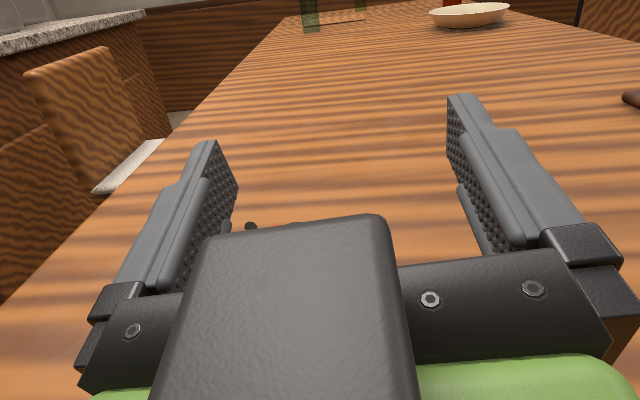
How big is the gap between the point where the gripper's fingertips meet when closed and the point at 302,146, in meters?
0.421

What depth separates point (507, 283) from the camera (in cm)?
6.6

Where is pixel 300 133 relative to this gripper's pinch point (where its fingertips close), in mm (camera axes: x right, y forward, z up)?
(-39, 462, 90)

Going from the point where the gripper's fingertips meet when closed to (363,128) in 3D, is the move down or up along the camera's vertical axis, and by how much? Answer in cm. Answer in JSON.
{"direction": "up", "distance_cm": 9.6}

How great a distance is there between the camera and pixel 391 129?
0.587 meters

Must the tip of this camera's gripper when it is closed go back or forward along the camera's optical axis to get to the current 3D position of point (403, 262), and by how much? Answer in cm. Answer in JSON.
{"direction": "forward", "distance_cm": 17.2}

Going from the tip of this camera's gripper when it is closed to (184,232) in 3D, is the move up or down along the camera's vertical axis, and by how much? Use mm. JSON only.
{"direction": "down", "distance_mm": 34}

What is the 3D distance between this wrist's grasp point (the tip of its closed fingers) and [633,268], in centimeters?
29.3

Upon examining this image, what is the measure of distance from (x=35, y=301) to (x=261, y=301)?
1.318 ft

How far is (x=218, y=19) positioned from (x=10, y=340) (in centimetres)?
329.2

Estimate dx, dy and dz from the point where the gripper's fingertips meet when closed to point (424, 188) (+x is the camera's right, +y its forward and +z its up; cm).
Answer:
(11.8, 27.1, -1.0)

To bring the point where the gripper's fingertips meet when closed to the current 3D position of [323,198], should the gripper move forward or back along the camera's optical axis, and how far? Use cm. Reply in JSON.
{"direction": "forward", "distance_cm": 27.9}

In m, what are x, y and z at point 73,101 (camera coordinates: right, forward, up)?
(-0.760, 1.118, 0.304)

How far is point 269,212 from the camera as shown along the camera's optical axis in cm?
42.4

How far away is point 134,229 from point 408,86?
59.9 centimetres

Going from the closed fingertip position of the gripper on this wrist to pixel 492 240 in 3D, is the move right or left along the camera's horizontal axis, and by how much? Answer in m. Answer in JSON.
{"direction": "right", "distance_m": 0.046}

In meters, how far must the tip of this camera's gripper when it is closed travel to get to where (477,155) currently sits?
0.063

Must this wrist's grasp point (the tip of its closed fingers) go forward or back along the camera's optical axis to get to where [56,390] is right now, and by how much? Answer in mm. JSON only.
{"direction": "forward", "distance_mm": 104}

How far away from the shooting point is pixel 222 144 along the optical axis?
2.028ft

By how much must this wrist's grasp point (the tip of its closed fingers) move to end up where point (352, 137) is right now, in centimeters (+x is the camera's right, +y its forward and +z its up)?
(4.6, 42.2, 7.6)
